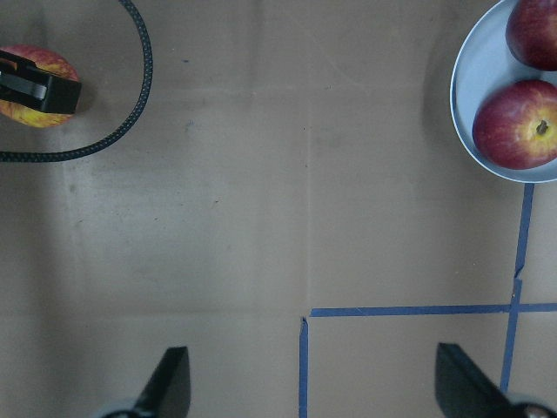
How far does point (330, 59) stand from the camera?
39.2cm

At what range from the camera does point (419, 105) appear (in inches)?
15.83

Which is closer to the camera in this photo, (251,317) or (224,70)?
(224,70)

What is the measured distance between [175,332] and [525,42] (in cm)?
44.7

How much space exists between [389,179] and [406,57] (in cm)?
12.1

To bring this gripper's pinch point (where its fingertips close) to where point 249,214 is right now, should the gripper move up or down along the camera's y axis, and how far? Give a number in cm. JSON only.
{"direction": "up", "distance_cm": 5.1}

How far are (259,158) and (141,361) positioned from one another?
0.881 ft

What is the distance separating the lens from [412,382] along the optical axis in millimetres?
469

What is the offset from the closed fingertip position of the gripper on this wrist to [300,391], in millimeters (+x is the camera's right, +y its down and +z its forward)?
(9, 156, 310)

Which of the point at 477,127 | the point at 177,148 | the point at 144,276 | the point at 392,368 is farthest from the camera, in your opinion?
the point at 392,368

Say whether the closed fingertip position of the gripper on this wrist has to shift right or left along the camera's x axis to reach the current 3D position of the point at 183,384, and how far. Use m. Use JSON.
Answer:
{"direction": "left", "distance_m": 0.045}

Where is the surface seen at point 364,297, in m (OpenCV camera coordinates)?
(0.089, 0.101, 0.445)

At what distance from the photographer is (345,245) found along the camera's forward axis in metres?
0.432

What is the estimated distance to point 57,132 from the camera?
1.320 feet

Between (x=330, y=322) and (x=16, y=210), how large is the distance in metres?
0.356

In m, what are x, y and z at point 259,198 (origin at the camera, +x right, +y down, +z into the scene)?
(-0.025, -0.008, 0.420)

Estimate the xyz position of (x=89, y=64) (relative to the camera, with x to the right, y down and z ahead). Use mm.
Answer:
(-189, -137, 390)

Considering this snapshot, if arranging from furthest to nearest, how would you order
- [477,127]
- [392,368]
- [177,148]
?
[392,368] → [177,148] → [477,127]

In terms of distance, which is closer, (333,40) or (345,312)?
(333,40)

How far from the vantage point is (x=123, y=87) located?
15.55 inches

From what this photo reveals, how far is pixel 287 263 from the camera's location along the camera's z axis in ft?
1.430

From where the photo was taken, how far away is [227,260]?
434mm

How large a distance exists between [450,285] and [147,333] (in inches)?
13.42

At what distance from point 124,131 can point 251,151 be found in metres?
0.129

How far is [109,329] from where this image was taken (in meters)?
0.449

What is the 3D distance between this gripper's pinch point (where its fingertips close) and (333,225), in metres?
0.274

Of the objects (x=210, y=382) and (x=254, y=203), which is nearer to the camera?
(x=254, y=203)
